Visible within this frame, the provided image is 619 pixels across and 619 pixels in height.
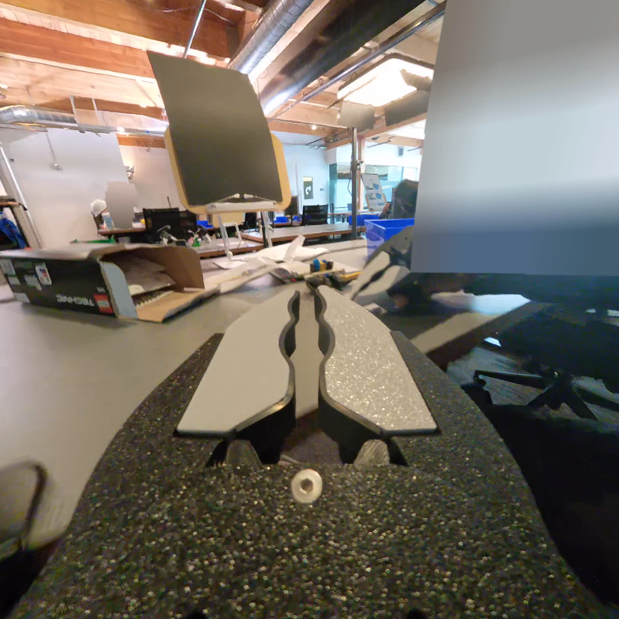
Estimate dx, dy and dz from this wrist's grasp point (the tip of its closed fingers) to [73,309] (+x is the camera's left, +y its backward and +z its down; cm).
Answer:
(39.5, -29.1, 0.9)

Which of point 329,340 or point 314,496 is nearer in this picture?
point 314,496

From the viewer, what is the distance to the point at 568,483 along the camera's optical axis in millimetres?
310

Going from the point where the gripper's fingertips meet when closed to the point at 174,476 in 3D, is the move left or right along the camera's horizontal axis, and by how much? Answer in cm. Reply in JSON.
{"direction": "left", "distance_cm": 2.8}

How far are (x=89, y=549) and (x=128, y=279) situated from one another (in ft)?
1.697

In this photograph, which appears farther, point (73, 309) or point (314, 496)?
point (73, 309)

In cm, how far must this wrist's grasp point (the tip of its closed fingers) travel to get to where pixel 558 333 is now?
122.9

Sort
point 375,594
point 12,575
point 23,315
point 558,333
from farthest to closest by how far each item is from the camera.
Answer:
point 558,333 → point 23,315 → point 12,575 → point 375,594

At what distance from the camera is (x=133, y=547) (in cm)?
4.2

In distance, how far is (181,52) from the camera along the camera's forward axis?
12.558ft

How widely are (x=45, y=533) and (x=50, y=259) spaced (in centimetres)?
42.8

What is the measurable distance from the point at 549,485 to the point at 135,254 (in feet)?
2.480

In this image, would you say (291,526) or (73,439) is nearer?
(291,526)

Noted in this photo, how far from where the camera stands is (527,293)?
397 millimetres

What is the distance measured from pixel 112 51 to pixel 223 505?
6.258 m

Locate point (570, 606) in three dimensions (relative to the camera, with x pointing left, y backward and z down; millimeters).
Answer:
(-40, -40, 45)

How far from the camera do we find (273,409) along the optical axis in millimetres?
68

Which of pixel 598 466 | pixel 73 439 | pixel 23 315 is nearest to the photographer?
pixel 73 439

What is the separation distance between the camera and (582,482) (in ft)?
1.008

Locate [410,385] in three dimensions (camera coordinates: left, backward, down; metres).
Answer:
(-0.029, -0.075, 0.022)

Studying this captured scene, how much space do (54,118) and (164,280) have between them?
7.214 metres

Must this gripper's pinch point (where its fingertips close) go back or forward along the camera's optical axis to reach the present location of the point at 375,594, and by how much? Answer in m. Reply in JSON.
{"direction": "back", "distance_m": 0.106}

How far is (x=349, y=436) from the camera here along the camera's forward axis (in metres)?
0.070

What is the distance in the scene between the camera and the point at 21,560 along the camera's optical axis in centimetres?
12.4

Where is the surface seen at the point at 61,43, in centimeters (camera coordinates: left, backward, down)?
(345.8, -362.5, -371.0)

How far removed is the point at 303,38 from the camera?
310.1 centimetres

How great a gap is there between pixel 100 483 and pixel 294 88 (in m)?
4.950
